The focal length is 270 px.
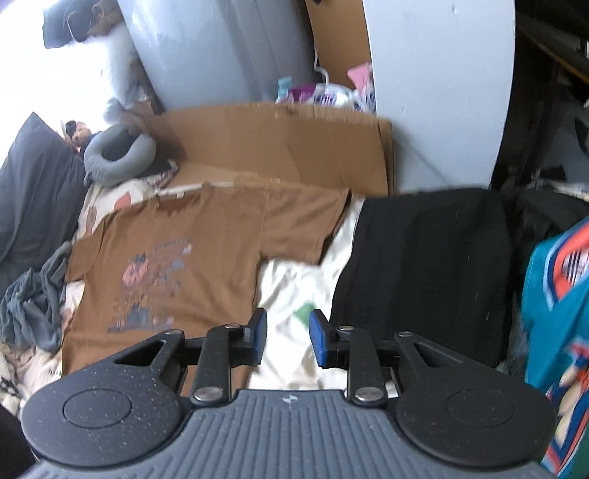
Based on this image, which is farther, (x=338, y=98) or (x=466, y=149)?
(x=338, y=98)

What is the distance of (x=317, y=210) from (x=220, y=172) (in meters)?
0.42

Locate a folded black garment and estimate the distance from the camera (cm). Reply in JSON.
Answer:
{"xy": [423, 265], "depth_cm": 36.4}

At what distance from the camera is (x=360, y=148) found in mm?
502

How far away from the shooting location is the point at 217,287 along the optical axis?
1.773 feet

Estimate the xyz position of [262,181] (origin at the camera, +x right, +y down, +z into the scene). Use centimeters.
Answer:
(-8.2, -19.5, 76.0)

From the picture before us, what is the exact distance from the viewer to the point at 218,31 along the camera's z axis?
51.1 cm

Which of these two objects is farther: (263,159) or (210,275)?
(263,159)

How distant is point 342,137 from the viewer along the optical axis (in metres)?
0.50

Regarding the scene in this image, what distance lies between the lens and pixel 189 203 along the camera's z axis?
73.1 cm

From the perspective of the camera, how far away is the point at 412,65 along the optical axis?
352 mm

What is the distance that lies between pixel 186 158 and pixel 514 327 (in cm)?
110.2

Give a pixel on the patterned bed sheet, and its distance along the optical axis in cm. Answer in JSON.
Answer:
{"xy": [295, 295], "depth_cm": 50.0}

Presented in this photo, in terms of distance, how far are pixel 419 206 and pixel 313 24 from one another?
64.2 centimetres

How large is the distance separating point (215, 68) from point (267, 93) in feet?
0.55

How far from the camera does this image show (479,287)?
335 mm

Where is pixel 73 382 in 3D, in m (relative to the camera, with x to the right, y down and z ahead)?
(-0.056, 0.034, 0.047)

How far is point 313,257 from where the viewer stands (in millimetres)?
526

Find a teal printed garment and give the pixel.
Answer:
(556, 295)

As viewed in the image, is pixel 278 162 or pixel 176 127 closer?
pixel 278 162
